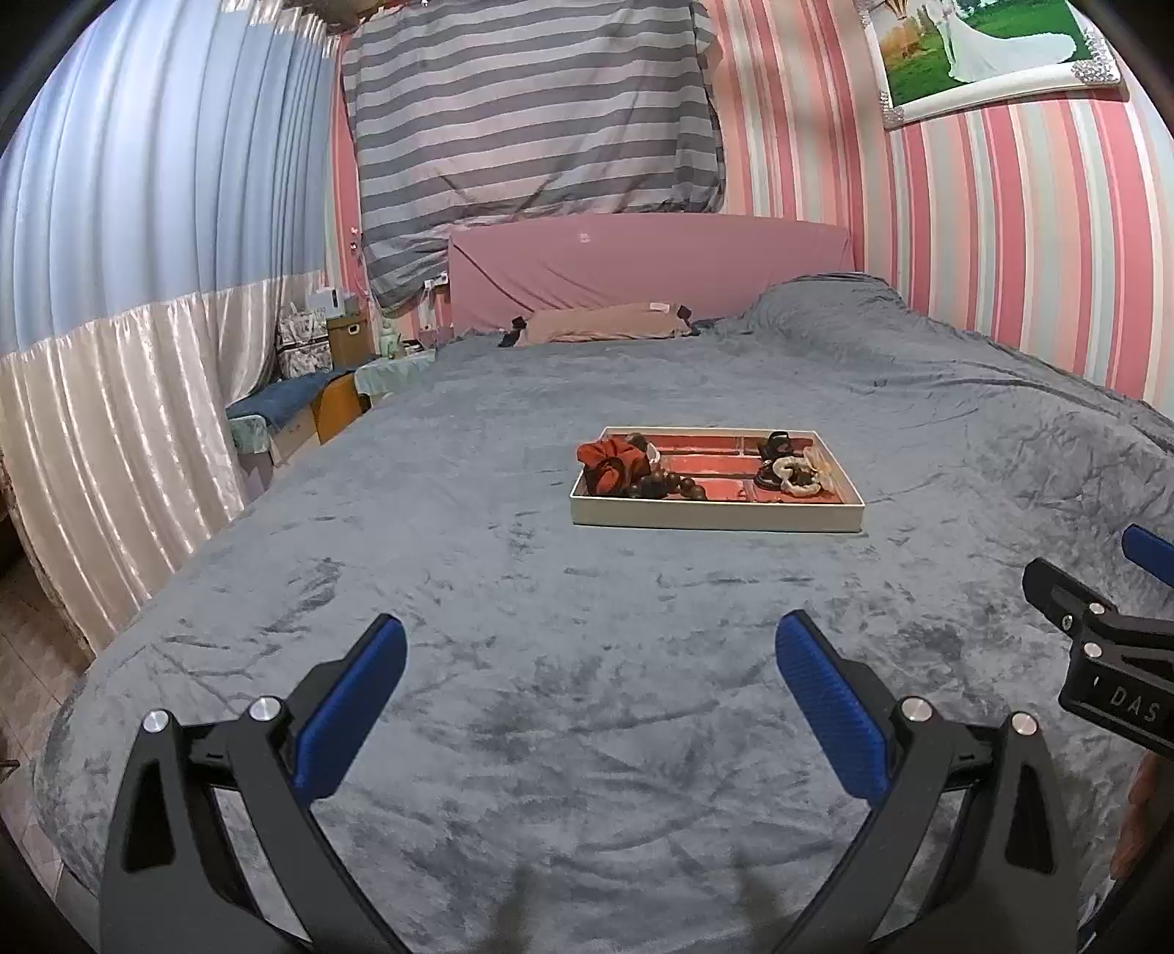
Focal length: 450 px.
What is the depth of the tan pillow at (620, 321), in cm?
190.7
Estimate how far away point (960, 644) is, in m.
0.274
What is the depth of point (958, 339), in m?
1.061
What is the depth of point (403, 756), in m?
0.242
